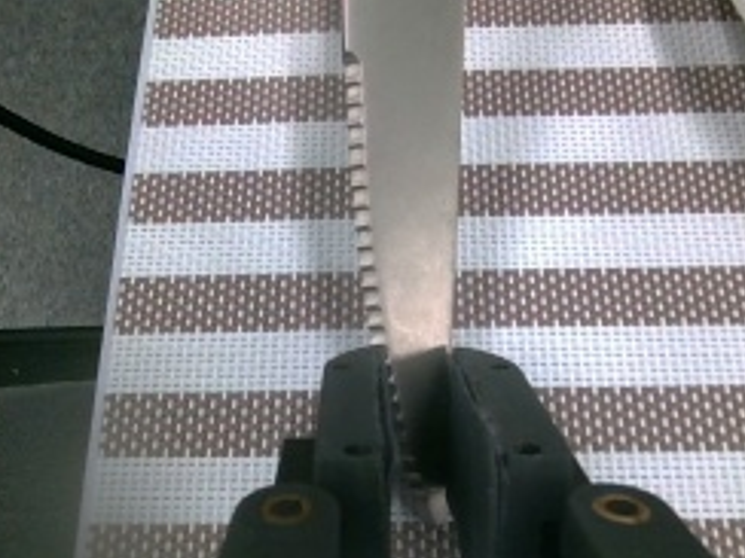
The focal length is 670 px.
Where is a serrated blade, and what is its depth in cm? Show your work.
Position in the image: (401, 41)
Endpoints: (361, 259), (453, 259)
Apparent size = 453 - 361 = 92 px
Actual size ≈ 1.3 cm
Depth = focal length × actual size / apparent size = 670 × 1.3 / 92 = 9.5 cm
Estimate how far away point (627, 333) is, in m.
0.118
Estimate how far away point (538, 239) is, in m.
0.124
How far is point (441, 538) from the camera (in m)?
0.091
